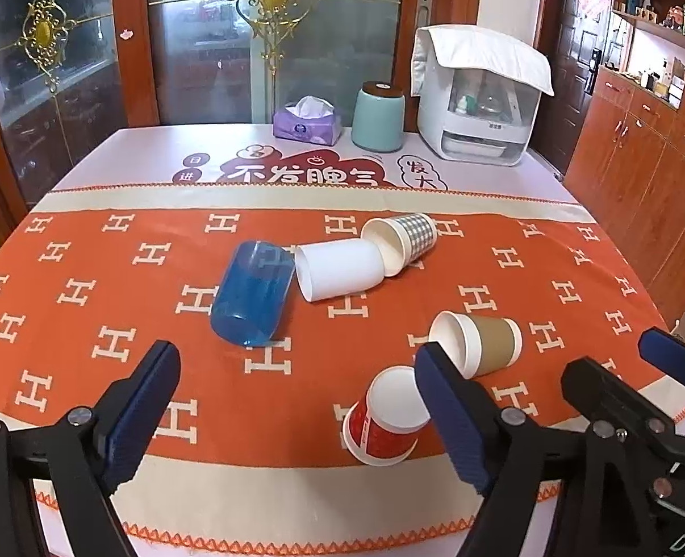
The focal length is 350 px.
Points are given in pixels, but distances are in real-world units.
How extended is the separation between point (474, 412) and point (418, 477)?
0.816 feet

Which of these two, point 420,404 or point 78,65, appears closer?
point 420,404

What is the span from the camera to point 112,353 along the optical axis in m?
0.319

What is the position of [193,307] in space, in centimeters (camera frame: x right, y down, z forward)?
(-17.3, 3.6, 38.4)

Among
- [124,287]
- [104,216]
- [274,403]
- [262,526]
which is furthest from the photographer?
[104,216]

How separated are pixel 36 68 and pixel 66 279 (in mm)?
840

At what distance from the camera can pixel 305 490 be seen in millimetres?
262

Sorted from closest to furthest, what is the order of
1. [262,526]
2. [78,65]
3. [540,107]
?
[262,526] → [78,65] → [540,107]

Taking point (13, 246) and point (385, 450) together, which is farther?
point (13, 246)

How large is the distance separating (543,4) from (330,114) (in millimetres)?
3312

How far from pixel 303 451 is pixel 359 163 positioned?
557 millimetres

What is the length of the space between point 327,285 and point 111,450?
12.94 inches

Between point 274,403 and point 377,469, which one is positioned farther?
point 274,403

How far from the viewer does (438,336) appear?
14.58 inches

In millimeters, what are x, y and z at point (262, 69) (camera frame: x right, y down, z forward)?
(-187, -515, 734)

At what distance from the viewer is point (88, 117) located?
0.760 m

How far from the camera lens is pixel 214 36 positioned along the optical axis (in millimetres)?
647

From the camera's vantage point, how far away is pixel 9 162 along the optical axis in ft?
2.480

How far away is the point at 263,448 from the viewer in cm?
28.5

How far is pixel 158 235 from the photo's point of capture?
0.463m

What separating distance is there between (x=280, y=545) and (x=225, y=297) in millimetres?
243

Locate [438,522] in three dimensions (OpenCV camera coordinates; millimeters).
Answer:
(93, 218, 248)

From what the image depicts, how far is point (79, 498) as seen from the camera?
0.043 meters
